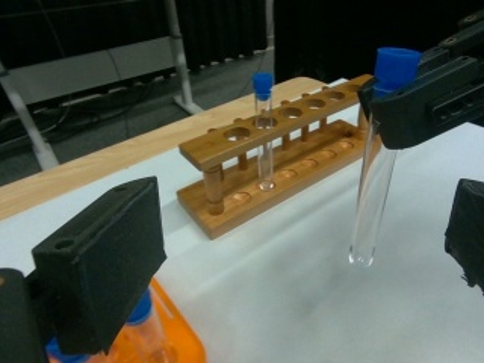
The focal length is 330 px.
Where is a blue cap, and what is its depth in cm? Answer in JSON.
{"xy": [397, 59], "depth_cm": 13.1}
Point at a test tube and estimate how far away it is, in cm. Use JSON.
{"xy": [263, 79], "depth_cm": 27.0}
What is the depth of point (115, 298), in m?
0.072
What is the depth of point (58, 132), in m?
1.684
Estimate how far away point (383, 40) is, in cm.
108.7
